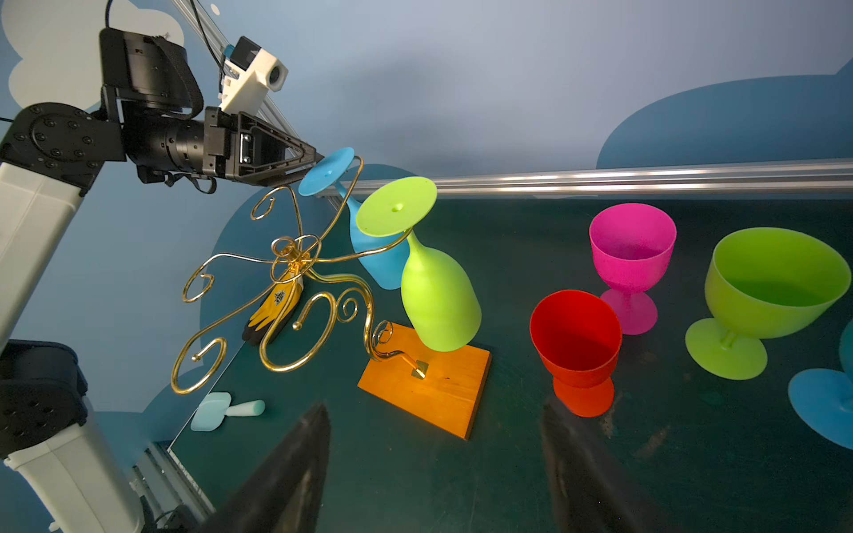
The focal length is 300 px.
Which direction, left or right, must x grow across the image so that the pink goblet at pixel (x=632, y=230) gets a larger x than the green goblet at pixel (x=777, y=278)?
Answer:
left
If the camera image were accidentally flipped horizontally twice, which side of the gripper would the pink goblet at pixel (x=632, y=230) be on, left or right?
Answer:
right
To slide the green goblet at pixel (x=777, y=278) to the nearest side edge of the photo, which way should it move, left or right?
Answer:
right
